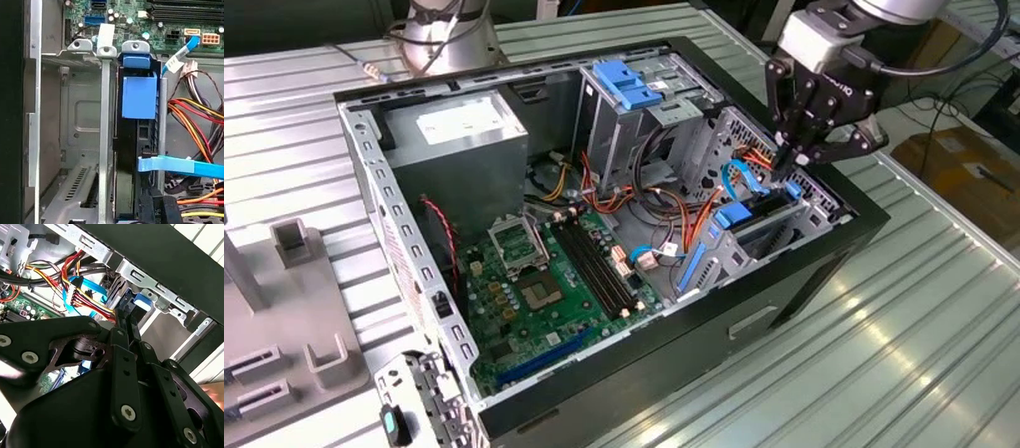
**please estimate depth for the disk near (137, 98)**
0.178 m

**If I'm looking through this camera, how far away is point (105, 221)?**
0.191 m

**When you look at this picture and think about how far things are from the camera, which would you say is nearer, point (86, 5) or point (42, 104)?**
point (42, 104)

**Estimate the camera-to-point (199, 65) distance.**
0.320 m

